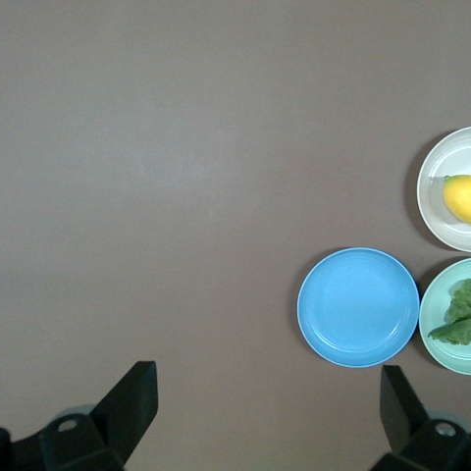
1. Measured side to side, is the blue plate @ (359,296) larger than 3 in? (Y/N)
Y
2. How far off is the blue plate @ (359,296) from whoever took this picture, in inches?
24.8 in
